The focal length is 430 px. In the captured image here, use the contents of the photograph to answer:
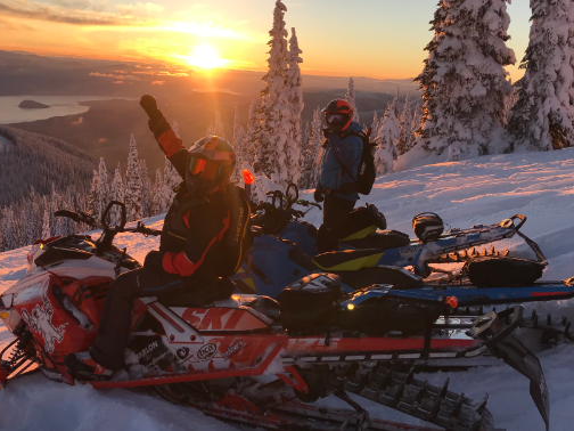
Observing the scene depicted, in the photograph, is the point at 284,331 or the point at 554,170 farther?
the point at 554,170

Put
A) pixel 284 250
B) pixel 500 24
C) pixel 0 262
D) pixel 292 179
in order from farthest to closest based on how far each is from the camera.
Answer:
1. pixel 292 179
2. pixel 500 24
3. pixel 0 262
4. pixel 284 250

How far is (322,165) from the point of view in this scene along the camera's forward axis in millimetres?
5740

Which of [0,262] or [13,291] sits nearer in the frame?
[13,291]

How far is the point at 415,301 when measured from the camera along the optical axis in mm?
2814

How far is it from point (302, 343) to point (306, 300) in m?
0.29

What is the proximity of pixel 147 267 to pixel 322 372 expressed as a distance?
59.7 inches

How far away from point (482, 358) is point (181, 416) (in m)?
2.16

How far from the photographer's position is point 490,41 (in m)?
18.9

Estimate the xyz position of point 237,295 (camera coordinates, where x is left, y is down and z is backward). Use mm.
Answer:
(418, 674, -3579)

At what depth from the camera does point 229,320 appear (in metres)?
3.24

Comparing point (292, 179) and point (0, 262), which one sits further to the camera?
point (292, 179)

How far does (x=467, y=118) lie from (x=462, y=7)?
471 centimetres

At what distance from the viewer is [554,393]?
3122 millimetres

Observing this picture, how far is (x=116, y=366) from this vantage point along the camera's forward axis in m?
3.40

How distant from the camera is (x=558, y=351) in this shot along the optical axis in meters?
3.54

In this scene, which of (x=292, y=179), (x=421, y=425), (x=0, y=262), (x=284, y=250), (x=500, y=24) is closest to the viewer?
(x=421, y=425)

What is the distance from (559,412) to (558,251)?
2836mm

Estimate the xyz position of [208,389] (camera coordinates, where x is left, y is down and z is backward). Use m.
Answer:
(0.64, 1.41, -3.46)

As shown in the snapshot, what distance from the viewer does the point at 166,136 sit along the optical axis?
12.8 feet

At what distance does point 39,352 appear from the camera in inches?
147

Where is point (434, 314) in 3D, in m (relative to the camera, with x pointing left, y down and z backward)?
(-0.91, 0.61, -2.67)

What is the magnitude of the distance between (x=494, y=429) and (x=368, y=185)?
11.3ft
